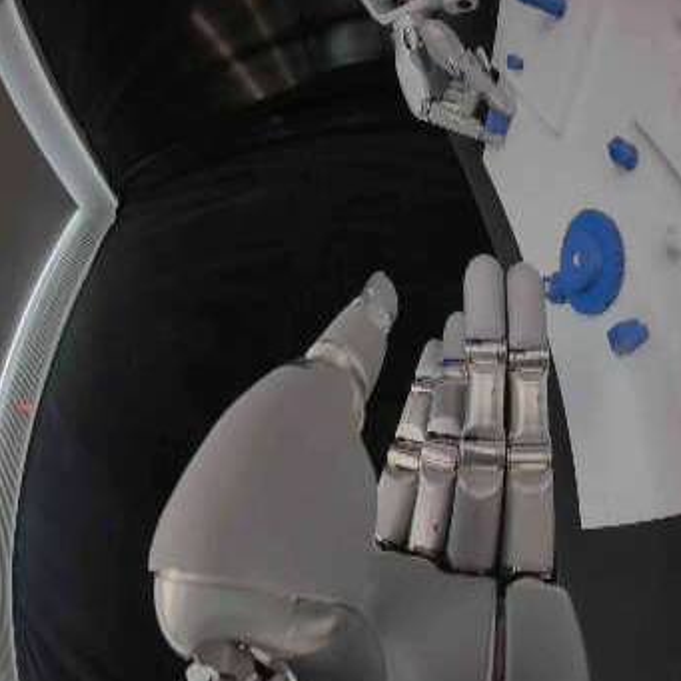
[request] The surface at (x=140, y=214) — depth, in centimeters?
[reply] 118.7 cm.
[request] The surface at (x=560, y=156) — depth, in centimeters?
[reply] 17.0 cm.
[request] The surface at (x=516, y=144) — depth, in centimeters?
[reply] 24.0 cm.
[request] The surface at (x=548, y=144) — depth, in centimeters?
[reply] 18.4 cm.
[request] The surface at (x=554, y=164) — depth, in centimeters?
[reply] 18.1 cm.
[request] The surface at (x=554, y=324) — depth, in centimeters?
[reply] 20.3 cm.
